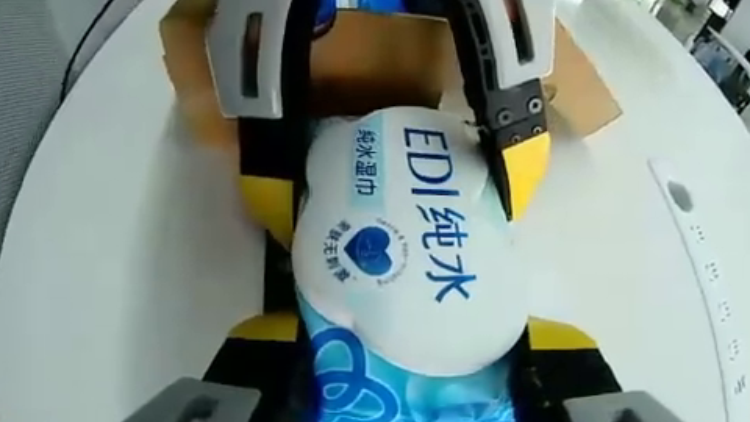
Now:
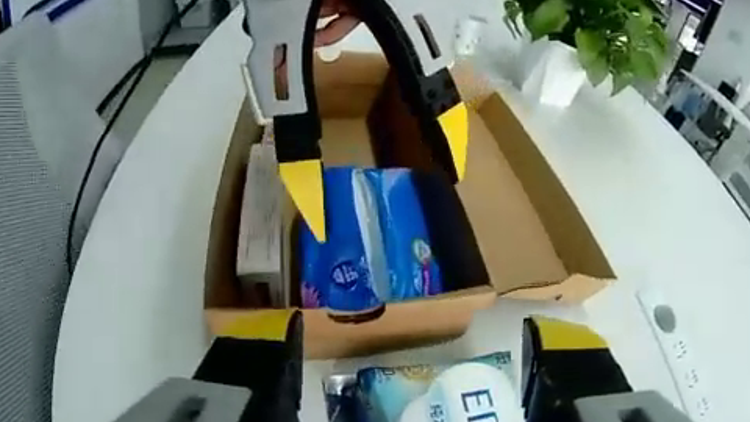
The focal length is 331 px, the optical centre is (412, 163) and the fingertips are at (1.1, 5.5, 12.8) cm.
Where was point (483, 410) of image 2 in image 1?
[432, 150]
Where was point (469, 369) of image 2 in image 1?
[423, 112]
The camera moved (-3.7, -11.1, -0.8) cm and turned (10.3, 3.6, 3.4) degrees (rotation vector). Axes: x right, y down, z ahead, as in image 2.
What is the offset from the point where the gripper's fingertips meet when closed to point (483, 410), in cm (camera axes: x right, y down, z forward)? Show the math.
Same point in image 1: (432, 150)
Lens distortion: too large to triangulate
Depth ≈ 13.6 cm
Right of the camera ≈ 3.7 cm
Down from the camera ≈ 13.0 cm
From the fingertips = (right, down, depth) - fingertips = (3.7, 13.0, 13.6) - (1.1, 5.5, 12.8) = (2.6, 7.5, 0.8) cm
Would closing now pinch that exact spot? no
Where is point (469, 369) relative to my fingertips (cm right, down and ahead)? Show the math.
Same point in image 1: (423, 112)
Lens distortion: too large to triangulate
Depth ≈ 15.5 cm
Right of the camera ≈ 3.1 cm
Down from the camera ≈ 11.4 cm
From the fingertips = (right, down, depth) - fingertips = (3.1, 11.4, 15.5) - (1.1, 5.5, 12.8) = (2.0, 5.9, 2.7) cm
Would closing now pinch that exact spot? no
